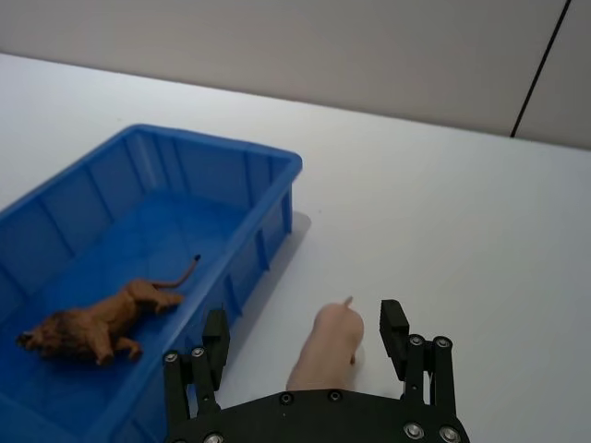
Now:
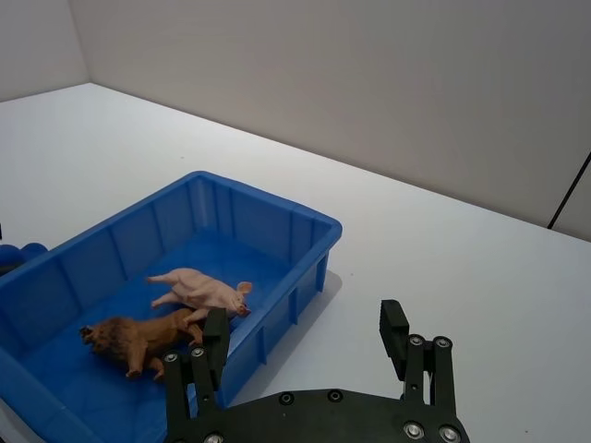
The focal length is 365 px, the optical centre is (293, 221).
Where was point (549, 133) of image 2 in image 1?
[504, 33]
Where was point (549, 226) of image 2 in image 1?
[512, 134]
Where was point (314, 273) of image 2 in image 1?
[279, 214]
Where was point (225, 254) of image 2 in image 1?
[182, 212]
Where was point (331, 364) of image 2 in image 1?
[311, 304]
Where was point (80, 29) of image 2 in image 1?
out of view
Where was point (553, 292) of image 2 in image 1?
[523, 196]
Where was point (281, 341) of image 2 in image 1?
[255, 291]
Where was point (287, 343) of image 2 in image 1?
[262, 291]
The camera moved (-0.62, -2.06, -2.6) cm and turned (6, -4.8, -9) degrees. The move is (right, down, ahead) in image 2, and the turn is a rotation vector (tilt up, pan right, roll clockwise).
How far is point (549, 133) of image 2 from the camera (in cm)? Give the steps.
In image 1: (504, 33)
Lens distortion: small
Corrected for the turn = (504, 33) rotated by (-6, 4.8, 9) degrees = (561, 107)
Parallax in y = 107 − 133 = -26 px
Pixels from centre = 107 − 221 = -114 px
Depth = (focal length × move down − pixels from centre × move ahead) ÷ parallax = (365 × (-2.06) − (-114) × (-2.6)) ÷ (-26) = (-751.9 − 296.4) ÷ (-26) = -1048.3 ÷ (-26) = 40.3 cm
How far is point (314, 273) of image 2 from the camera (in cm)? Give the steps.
In image 1: (279, 214)
Lens distortion: small
Corrected for the turn = (279, 214) rotated by (-6, 4.8, 9) degrees = (308, 252)
Parallax in y = 252 − 273 = -21 px
Pixels from centre = 252 − 221 = 31 px
Depth = (focal length × move down − pixels from centre × move ahead) ÷ parallax = (365 × (-2.06) − 31 × (-2.6)) ÷ (-21) = (-751.9 − (-80.6)) ÷ (-21) = -671.3 ÷ (-21) = 32.0 cm
